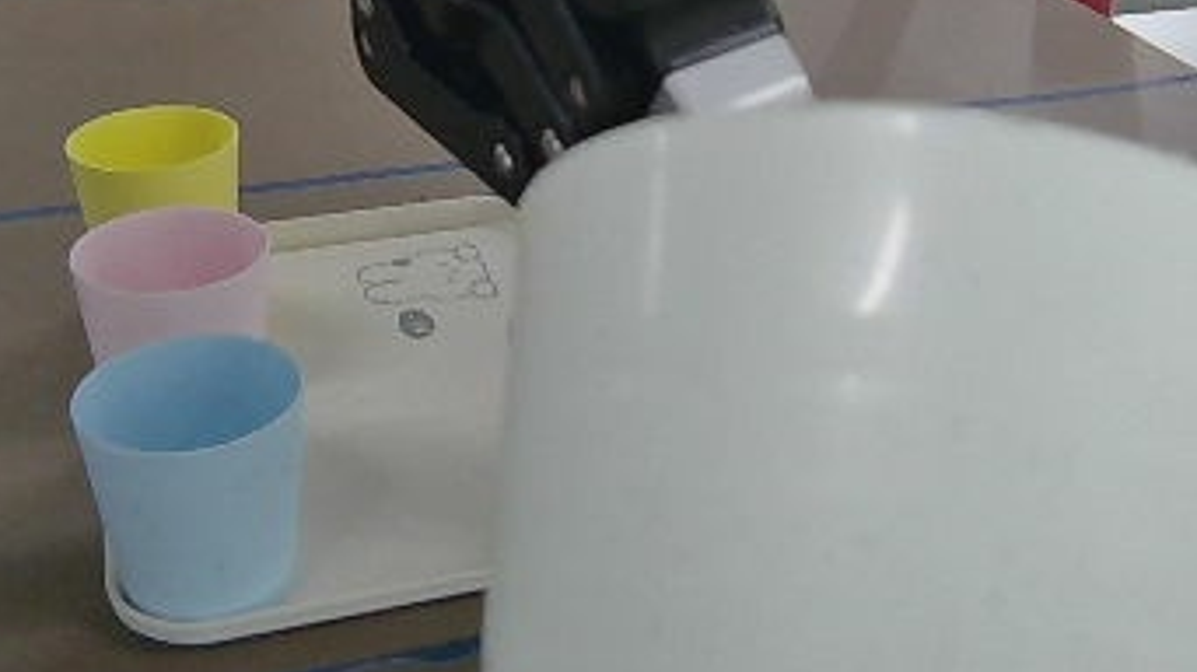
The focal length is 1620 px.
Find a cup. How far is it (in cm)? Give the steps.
Pixel: (190, 421)
Edge pixels: (187, 337), (187, 617)
Apparent size = 617 - 337 = 280 px
True size: about 9.6 cm
Distance = focal length * true size / apparent size = 1620 * 9.6 / 280 = 55.5 cm
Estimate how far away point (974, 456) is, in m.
0.129
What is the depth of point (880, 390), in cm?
12.9
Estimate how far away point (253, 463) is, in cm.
53.0
